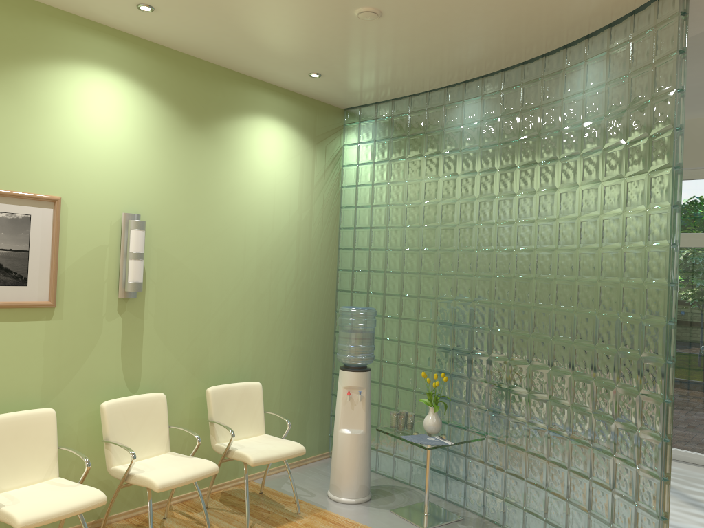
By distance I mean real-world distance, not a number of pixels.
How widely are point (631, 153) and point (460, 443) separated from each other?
224 cm

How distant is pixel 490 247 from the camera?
15.1ft

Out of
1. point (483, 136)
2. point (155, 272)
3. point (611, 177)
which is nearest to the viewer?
point (611, 177)

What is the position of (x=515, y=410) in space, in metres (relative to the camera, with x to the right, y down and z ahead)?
(1.16, 1.04, 4.32)

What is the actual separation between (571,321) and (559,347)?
0.21 metres

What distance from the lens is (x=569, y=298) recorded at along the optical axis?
392 cm

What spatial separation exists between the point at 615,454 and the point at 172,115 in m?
3.69

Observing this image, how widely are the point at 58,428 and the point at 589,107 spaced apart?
3.93 m

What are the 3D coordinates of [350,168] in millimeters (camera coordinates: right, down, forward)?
(-16, -907, 5809)

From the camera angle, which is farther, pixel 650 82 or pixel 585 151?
pixel 585 151

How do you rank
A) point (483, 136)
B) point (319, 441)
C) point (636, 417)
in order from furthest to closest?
point (319, 441), point (483, 136), point (636, 417)

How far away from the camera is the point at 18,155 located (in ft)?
12.0

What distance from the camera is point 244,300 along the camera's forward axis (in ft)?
16.4

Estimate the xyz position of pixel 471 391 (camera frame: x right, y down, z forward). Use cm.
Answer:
(92, 98, 469)

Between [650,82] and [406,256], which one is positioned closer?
[650,82]

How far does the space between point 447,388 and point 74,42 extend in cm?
365

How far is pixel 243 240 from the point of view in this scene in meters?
4.99

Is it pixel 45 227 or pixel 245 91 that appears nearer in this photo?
pixel 45 227

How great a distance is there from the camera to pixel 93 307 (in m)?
4.03

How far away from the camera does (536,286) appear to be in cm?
420

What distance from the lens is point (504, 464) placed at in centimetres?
439

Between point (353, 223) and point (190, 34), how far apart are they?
89.9 inches

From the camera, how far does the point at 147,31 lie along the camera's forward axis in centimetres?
413
